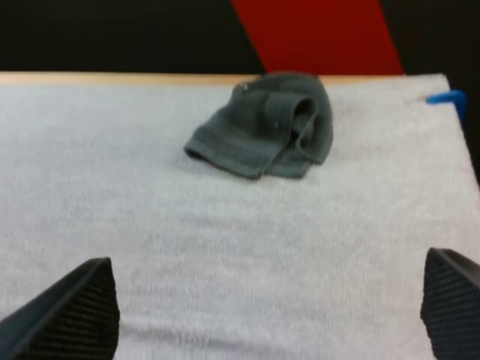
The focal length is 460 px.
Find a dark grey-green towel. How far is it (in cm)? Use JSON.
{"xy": [272, 130], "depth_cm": 59.6}
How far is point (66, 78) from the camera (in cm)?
80.5
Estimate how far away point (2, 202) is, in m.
0.560
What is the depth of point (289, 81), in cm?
63.2
